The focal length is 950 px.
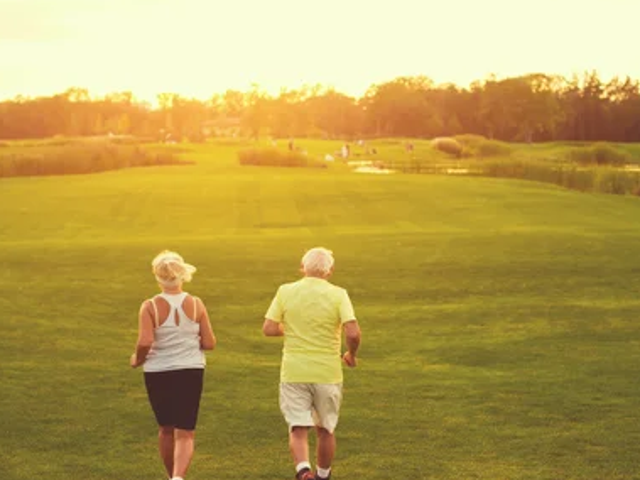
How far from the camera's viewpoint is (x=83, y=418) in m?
12.0

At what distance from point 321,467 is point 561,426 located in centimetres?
413

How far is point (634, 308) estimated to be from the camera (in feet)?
66.1

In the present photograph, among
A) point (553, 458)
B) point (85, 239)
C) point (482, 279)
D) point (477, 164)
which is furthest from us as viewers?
point (477, 164)

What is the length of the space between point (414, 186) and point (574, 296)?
2683 cm

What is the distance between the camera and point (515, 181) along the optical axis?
57.2 m

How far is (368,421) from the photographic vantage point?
12.2 m

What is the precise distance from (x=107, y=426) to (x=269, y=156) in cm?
6422

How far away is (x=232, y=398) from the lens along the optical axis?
1338cm

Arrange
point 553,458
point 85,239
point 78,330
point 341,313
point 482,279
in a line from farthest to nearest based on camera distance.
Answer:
1. point 85,239
2. point 482,279
3. point 78,330
4. point 553,458
5. point 341,313

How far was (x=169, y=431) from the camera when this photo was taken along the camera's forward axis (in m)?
8.81

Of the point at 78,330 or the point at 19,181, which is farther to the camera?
the point at 19,181

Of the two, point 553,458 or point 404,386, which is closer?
point 553,458

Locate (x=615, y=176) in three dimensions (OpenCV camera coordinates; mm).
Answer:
(17213, -3679, 55659)

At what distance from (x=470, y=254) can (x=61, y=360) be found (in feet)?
48.5

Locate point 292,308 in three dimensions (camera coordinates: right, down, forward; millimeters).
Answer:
(-249, 631, 8747)

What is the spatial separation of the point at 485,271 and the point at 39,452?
16.4m

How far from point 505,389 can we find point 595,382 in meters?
1.43

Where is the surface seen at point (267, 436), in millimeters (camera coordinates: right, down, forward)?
(-634, 2384, 11439)

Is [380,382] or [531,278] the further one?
[531,278]

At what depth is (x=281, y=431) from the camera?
38.4ft

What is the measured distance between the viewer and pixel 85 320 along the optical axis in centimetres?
1924

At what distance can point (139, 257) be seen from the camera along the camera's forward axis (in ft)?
89.2
